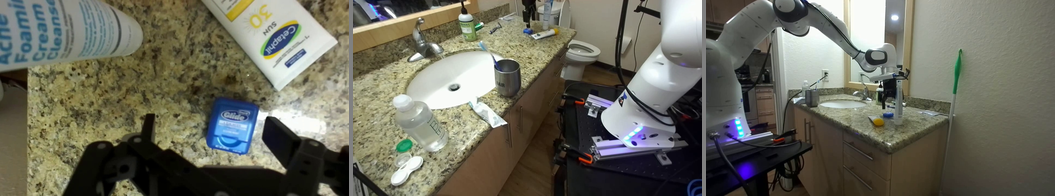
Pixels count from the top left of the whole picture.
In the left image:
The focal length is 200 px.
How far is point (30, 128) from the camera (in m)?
0.249
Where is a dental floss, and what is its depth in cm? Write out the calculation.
Position in the image: (233, 127)
Edge pixels: (226, 151), (237, 100)
Apparent span = √((237 − 226)² + (151 − 100)²) = 52 px
Actual span ≈ 4.9 cm
Distance = focal length × actual span / apparent span = 200 × 4.9 / 52 = 18.8 cm
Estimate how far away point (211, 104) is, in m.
0.202
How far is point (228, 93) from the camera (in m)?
0.197
